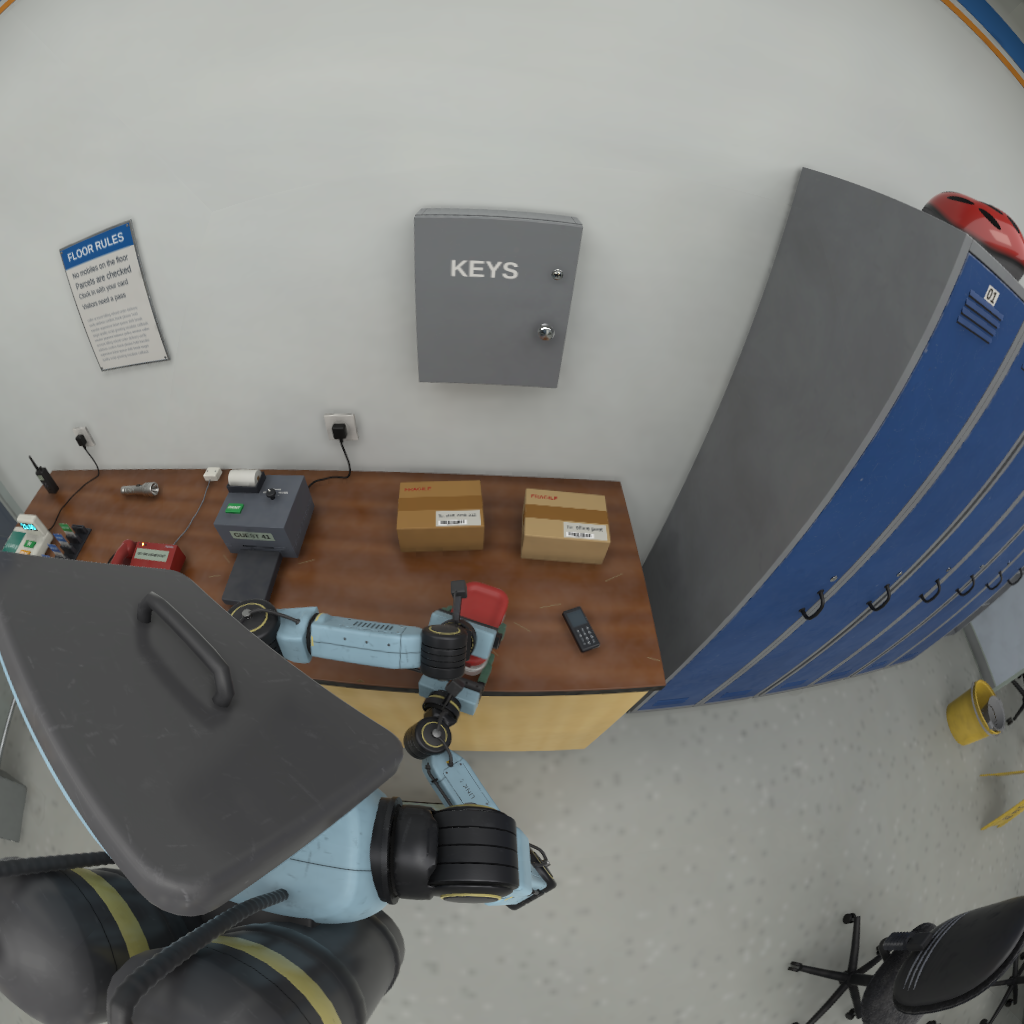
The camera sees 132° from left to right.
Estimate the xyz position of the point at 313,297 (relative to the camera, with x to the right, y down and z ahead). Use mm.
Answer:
(-432, -467, 823)

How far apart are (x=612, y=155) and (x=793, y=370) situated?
0.547 meters

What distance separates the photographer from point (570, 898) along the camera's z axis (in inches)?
44.26

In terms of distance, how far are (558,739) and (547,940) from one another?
30.99 inches

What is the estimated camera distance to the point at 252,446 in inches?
44.36

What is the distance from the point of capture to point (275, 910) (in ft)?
0.807

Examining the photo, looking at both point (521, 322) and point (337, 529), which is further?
point (337, 529)

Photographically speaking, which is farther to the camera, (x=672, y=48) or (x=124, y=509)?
(x=124, y=509)

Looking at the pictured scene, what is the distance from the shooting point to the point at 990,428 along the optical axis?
512 millimetres

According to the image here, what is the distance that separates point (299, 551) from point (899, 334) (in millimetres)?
1291

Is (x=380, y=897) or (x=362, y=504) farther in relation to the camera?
(x=362, y=504)

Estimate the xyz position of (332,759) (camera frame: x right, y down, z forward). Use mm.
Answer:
(-101, 139, 208)

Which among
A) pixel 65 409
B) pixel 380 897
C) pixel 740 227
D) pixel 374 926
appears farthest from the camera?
pixel 65 409

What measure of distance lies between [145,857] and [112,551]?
4.413 ft

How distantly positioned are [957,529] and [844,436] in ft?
2.215

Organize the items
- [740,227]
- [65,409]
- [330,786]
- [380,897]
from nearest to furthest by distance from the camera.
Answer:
1. [330,786]
2. [380,897]
3. [740,227]
4. [65,409]

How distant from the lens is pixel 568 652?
904 mm

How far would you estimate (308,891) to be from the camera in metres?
0.266

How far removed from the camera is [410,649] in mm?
606

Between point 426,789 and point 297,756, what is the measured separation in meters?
1.479

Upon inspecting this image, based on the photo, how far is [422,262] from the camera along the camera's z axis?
0.709 m

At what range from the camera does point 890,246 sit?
1.394 feet

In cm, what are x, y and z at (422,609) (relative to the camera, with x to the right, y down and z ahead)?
(-19.6, 21.4, 94.5)
